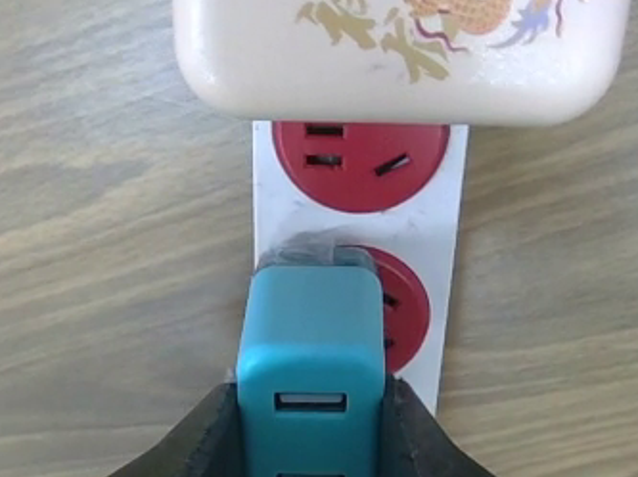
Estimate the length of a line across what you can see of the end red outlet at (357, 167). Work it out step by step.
Real size: about 3.2 cm
Opposite edges: (281, 166), (435, 169)
Size in pixels = sqrt((435 - 281)^2 + (169 - 166)^2) = 154 px
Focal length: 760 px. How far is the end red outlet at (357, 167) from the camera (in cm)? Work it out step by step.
Depth = focal length * real size / size in pixels = 760 * 3.2 / 154 = 15.8 cm
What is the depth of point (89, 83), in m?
0.21
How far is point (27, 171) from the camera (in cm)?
22.9
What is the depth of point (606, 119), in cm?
18.5
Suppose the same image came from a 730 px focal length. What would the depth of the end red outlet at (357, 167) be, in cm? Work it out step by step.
Depth = focal length * real size / size in pixels = 730 * 3.2 / 154 = 15.2 cm
